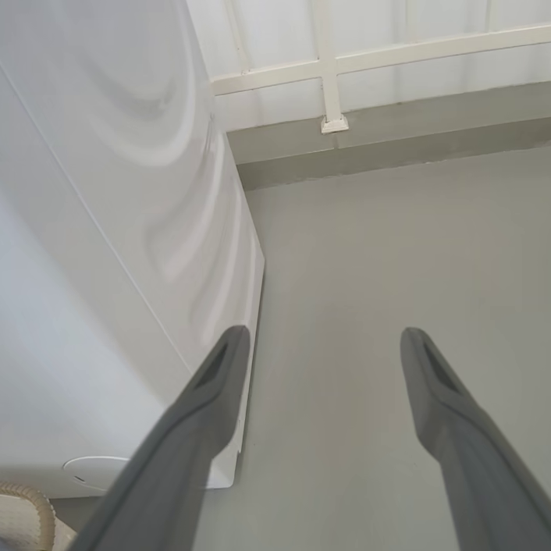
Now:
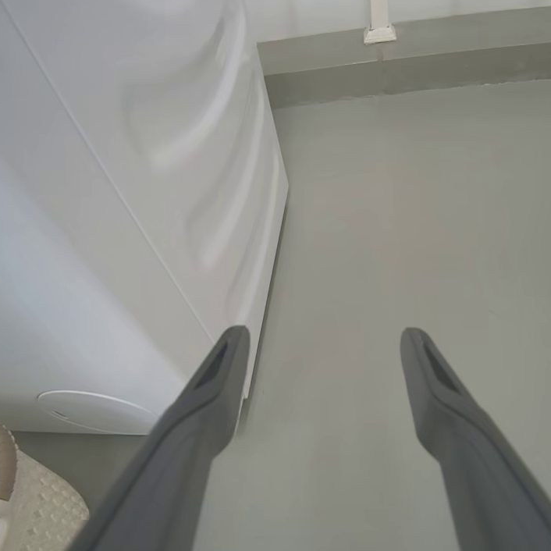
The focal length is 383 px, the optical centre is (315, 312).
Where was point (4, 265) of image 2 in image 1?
[63, 360]
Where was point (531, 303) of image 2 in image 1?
[476, 350]
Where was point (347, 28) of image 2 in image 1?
[306, 117]
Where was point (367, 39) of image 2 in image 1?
[324, 129]
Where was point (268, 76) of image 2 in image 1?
[240, 166]
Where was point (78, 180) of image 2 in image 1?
[119, 296]
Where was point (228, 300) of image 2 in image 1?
hidden
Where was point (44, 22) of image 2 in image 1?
[98, 193]
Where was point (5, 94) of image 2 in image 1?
[79, 249]
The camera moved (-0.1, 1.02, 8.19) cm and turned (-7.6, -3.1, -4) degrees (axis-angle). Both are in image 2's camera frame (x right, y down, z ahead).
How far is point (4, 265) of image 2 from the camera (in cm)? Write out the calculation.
In image 1: (63, 360)
Lens distortion: too large to triangulate
Depth by eye ≈ 19.4 cm
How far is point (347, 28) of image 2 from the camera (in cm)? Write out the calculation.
In image 1: (306, 117)
Lens distortion: too large to triangulate
Depth by eye ≈ 95.4 cm
